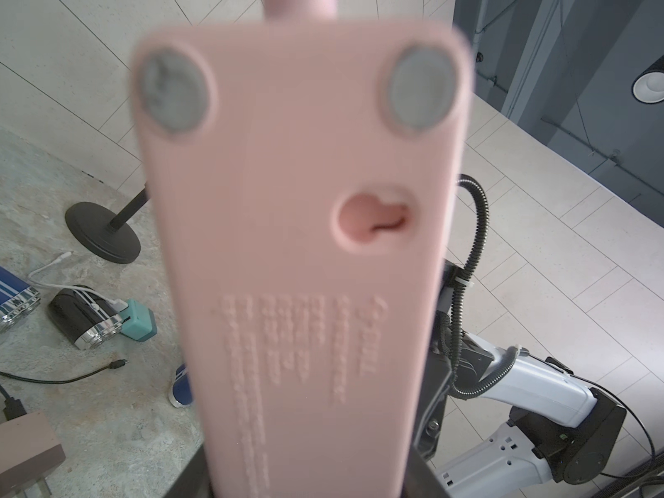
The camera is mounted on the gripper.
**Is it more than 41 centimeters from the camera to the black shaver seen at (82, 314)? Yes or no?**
no

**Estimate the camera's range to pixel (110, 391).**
Relative to the camera, pixel (110, 391) sits at a depth of 28.5 centimeters.

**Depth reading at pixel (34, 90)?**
Pixel (34, 90) appears at a camera distance of 41.6 centimeters.

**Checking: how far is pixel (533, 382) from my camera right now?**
In this image, the depth of pixel (533, 382) is roughly 34.1 centimeters.

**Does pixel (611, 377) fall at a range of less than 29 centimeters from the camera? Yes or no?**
no

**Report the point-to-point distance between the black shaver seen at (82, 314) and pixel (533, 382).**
Pixel (533, 382) lies at a distance from the black shaver seen at (82, 314) of about 52.4 centimeters.

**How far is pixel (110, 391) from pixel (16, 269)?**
The 3D distance between pixel (110, 391) and pixel (16, 269) comes to 16.3 centimeters.

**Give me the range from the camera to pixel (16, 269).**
Pixel (16, 269) sits 28.1 centimeters from the camera.

